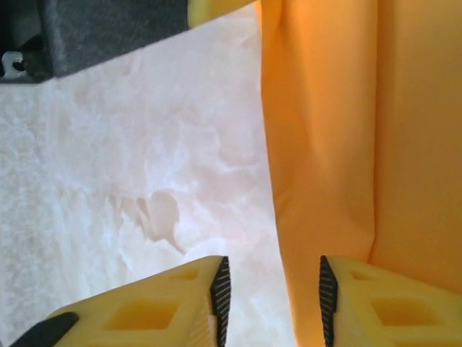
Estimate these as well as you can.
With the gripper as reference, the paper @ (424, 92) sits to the right.
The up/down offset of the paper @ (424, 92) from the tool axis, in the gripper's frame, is 4.3 centimetres up.
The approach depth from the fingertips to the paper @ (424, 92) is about 1.5 centimetres.
